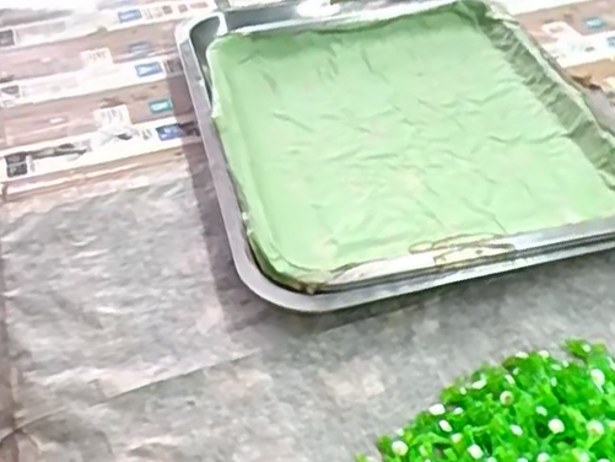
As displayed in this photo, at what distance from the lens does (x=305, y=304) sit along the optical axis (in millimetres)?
408

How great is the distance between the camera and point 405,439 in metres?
0.36

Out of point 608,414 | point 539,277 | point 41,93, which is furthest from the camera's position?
point 41,93

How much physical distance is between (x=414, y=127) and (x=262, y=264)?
181 millimetres

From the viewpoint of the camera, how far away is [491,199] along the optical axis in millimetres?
481

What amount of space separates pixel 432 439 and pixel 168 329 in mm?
153

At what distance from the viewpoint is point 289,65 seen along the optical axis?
0.61 m

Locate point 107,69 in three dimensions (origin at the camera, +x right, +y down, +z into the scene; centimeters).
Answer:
(-16.0, -12.9, 62.6)

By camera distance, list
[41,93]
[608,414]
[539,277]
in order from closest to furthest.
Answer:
[608,414] < [539,277] < [41,93]

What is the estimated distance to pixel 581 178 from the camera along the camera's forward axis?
49.3cm

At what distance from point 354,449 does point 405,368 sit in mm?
53

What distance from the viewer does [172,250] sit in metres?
0.47

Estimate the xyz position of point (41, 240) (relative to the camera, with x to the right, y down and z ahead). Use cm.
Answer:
(-15.9, 0.5, 47.4)

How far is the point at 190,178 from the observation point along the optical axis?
51.4 cm

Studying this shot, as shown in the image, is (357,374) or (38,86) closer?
(357,374)

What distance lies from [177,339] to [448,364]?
0.14 metres

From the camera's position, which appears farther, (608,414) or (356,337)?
(356,337)

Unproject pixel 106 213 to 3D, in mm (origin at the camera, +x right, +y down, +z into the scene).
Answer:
(-125, -11, 491)

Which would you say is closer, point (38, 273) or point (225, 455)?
point (225, 455)

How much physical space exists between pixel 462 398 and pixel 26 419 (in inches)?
8.18

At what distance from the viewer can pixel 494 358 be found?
399 millimetres

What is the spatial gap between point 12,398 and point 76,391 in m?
0.03

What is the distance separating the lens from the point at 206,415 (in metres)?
0.38
